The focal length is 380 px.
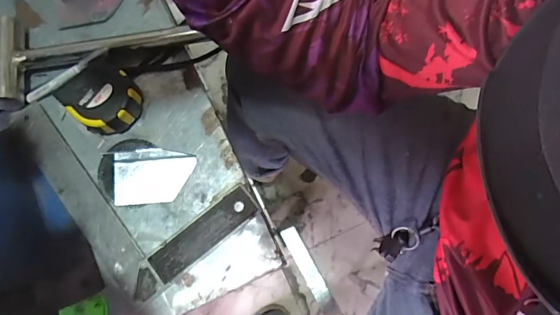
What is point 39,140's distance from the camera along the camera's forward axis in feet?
1.560

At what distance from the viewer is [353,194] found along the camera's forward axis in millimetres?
484

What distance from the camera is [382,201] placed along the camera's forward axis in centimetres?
47.1

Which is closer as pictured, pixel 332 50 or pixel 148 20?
pixel 332 50

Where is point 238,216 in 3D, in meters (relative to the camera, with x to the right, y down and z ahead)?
(-0.051, 0.072, 0.461)

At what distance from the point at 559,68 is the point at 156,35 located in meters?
0.451

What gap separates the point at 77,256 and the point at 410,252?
40.1 centimetres

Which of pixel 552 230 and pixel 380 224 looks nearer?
pixel 552 230

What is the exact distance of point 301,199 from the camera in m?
1.008

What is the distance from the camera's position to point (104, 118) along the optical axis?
443mm

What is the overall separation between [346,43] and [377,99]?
0.066 meters

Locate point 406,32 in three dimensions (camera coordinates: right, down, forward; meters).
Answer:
(0.097, -0.097, 0.295)

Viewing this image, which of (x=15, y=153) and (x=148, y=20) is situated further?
(x=148, y=20)

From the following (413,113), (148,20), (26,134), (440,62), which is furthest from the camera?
(148,20)

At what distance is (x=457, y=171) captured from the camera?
410mm

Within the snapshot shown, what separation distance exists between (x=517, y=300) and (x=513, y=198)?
0.718 feet

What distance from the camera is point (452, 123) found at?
1.449 ft

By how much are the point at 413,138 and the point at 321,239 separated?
1.951ft

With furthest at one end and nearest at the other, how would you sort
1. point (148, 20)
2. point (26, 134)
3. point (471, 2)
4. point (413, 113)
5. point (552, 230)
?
point (148, 20) > point (26, 134) > point (413, 113) > point (471, 2) > point (552, 230)

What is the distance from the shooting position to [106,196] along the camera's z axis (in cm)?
46.5

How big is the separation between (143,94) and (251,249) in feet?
0.816

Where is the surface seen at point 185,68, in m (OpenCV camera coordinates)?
(-0.128, -0.120, 0.501)

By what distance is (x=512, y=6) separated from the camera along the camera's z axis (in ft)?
0.817
